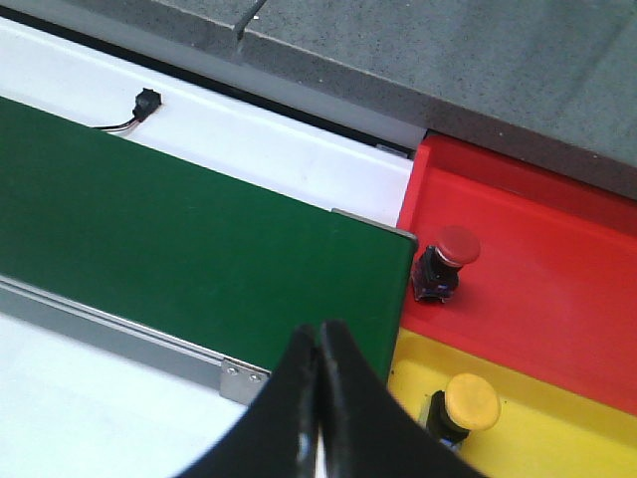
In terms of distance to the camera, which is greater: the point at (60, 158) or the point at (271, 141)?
The point at (271, 141)
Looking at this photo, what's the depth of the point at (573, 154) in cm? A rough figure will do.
50 centimetres
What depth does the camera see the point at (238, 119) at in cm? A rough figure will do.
57 centimetres
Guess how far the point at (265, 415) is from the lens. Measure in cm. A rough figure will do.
8 centimetres
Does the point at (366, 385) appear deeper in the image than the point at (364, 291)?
No
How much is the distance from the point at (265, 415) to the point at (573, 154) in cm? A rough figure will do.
52 centimetres
